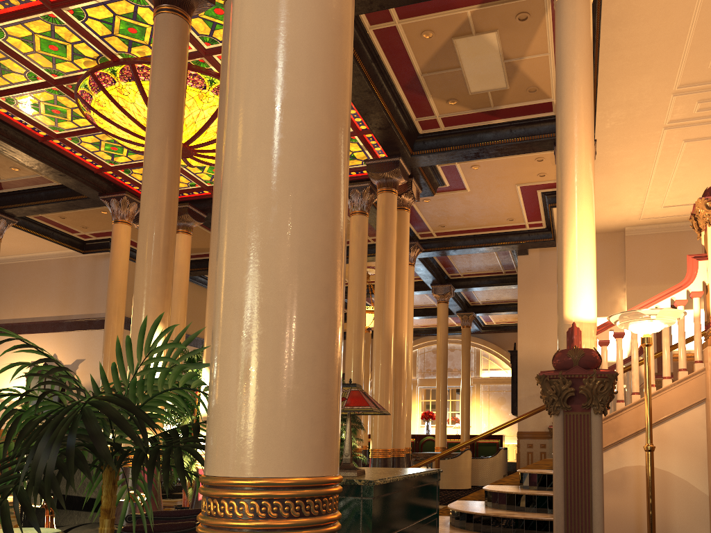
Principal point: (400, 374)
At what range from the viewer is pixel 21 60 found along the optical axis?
26.9 feet

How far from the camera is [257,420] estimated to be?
57.4 inches

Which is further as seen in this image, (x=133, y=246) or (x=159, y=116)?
(x=133, y=246)

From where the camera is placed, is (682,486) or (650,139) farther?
(650,139)

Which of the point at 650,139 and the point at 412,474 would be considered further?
the point at 650,139

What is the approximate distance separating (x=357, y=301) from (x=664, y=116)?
235 inches

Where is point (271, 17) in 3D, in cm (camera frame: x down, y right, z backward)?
(-94, -36, -158)

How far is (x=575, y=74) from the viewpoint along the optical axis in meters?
5.69

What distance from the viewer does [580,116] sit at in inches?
222

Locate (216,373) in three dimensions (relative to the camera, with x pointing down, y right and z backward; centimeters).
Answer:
(0, -47, -153)

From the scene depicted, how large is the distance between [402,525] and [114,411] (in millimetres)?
1640

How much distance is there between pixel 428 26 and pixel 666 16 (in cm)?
295

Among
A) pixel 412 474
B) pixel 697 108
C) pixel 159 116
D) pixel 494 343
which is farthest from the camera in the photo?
pixel 494 343

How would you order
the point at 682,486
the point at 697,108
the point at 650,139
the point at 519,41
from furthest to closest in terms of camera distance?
the point at 650,139, the point at 697,108, the point at 519,41, the point at 682,486

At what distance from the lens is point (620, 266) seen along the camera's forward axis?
1499 centimetres

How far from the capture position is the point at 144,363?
1899 millimetres

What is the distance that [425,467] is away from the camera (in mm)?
23160

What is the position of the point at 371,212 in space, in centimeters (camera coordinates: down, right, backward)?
(-344, -71, -1286)

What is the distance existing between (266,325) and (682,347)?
15.4 feet

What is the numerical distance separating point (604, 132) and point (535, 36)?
3136 millimetres

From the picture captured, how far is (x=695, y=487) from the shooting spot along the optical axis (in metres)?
5.14

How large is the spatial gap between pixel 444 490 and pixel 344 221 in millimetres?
11982

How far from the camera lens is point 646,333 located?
15.2ft
